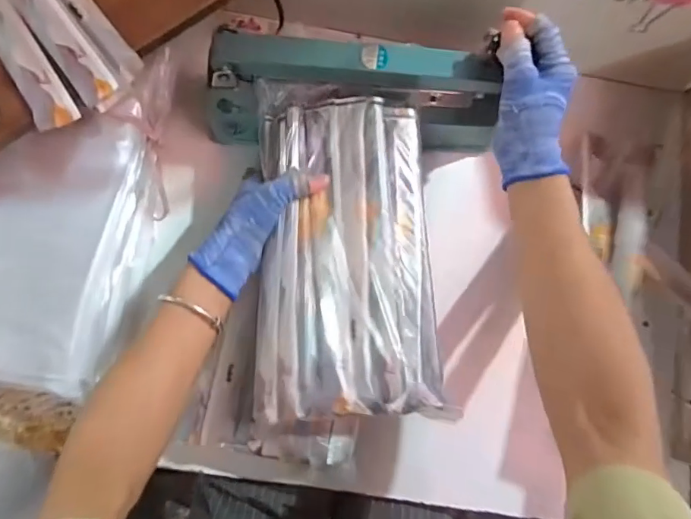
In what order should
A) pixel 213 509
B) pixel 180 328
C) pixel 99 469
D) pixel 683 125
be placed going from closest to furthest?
pixel 99 469
pixel 180 328
pixel 213 509
pixel 683 125

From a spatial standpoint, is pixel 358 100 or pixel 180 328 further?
pixel 358 100

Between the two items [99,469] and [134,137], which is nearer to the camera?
[99,469]

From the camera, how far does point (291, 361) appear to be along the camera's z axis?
1.221 feet

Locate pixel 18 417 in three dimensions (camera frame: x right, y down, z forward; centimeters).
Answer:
(-32.5, 15.7, 46.3)

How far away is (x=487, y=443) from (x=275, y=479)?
21.9 centimetres

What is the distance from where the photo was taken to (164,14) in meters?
0.359

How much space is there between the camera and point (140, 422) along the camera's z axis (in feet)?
1.128

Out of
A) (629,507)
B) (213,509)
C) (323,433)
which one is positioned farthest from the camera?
(213,509)

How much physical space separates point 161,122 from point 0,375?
0.875ft

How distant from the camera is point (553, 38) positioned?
0.386 m

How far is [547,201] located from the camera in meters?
0.360

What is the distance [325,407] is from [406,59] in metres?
0.305

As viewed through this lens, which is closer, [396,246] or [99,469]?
[99,469]

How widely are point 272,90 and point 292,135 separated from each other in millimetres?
57

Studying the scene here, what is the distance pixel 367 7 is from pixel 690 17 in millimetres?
361

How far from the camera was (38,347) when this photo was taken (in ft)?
1.321

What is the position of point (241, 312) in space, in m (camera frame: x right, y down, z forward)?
(-0.100, 0.051, 0.445)

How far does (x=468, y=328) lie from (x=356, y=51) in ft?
0.969

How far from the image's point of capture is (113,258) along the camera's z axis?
1.364 ft

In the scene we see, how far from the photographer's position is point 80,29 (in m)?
0.348

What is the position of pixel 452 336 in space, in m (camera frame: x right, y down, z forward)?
(0.115, 0.082, 0.500)

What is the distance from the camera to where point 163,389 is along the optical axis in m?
0.359
